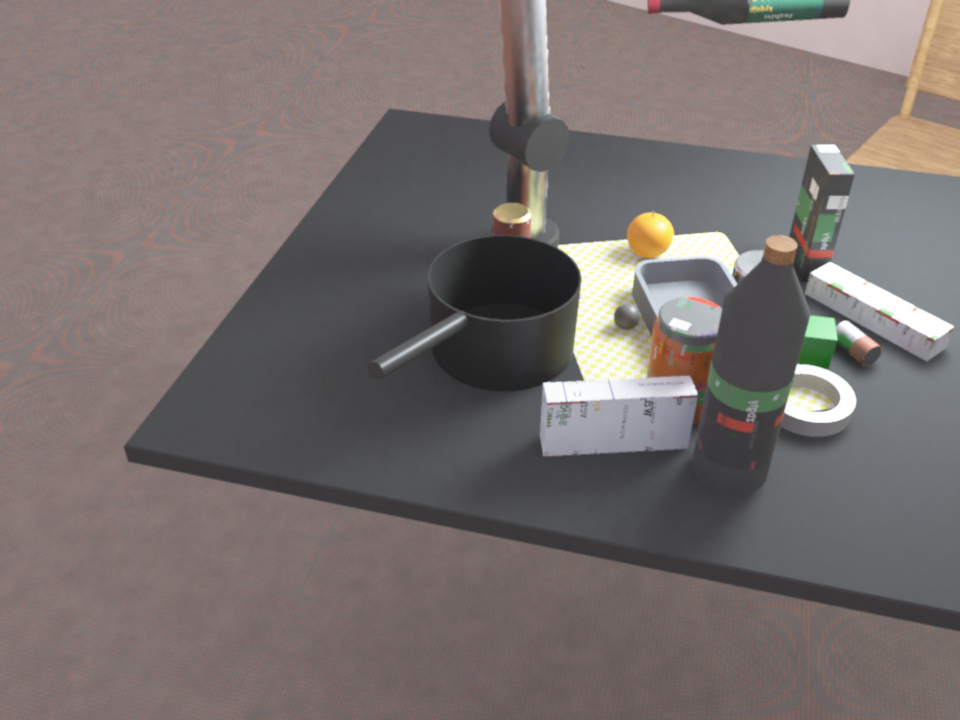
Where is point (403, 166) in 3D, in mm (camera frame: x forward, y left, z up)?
(1745, 136, 344)

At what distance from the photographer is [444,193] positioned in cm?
167.1

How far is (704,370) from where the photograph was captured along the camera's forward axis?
1159 millimetres

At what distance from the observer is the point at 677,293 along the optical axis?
56.59 inches

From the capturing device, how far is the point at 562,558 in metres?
2.124

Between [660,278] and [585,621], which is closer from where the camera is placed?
[660,278]

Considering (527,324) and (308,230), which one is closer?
(527,324)

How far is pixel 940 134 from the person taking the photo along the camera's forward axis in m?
2.709

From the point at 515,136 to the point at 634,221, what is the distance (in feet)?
0.793

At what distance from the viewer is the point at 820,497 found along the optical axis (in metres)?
1.126

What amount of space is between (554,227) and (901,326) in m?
0.518

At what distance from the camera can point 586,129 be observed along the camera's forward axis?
12.332 ft

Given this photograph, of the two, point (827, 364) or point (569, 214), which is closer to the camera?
point (827, 364)

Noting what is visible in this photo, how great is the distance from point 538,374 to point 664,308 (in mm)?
188

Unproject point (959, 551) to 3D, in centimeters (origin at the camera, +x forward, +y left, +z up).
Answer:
(106.5, -52.0, -20.8)

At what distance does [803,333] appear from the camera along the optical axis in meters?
1.002

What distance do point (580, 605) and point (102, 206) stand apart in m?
2.186
